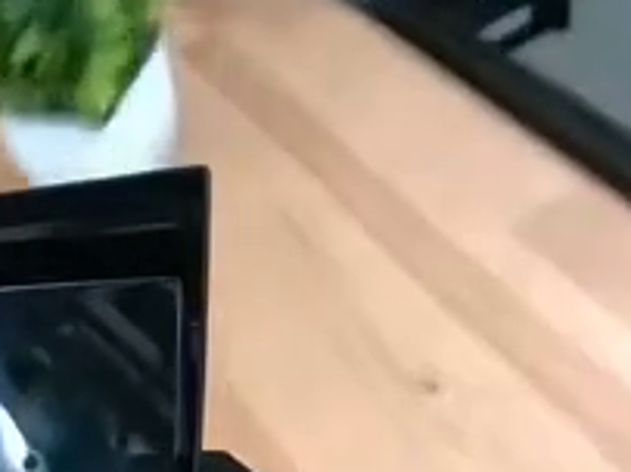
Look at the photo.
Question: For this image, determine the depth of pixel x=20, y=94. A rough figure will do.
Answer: about 432 mm

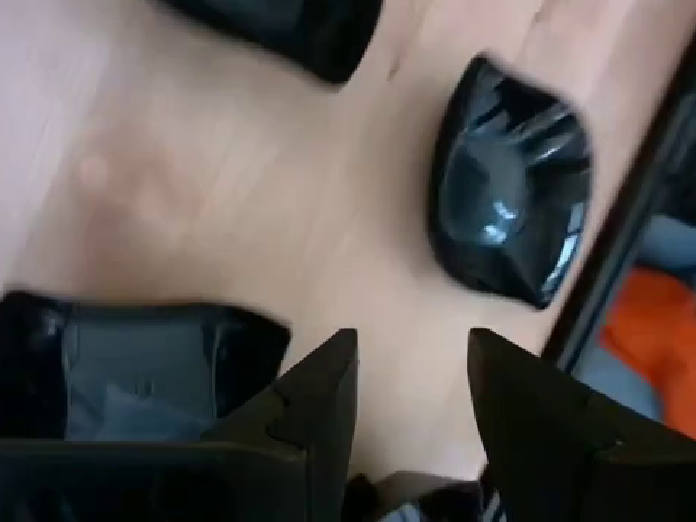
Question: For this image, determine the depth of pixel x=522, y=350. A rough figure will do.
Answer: about 85 mm

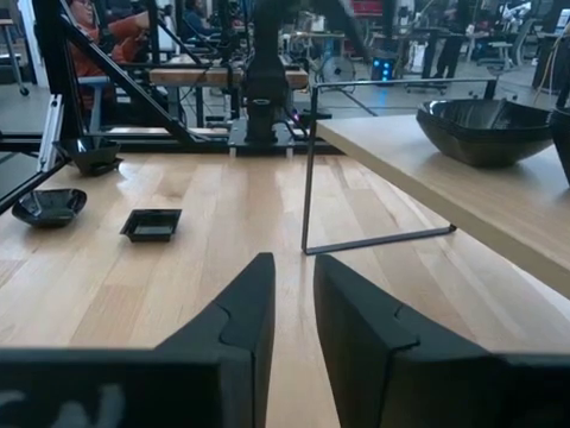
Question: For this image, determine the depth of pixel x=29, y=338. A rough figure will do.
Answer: about 324 mm

